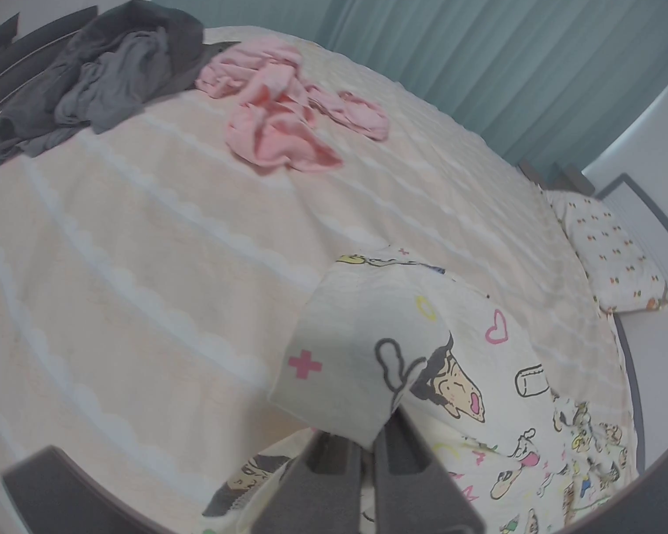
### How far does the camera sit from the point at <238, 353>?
13.3 centimetres

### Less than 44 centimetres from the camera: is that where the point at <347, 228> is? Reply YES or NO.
YES

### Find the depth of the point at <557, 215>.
68.4 centimetres

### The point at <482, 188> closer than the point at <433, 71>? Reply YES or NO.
YES

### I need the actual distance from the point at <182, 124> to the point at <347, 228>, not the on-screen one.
24.4 centimetres

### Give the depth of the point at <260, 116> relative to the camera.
21.4 centimetres

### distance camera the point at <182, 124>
22.8 centimetres

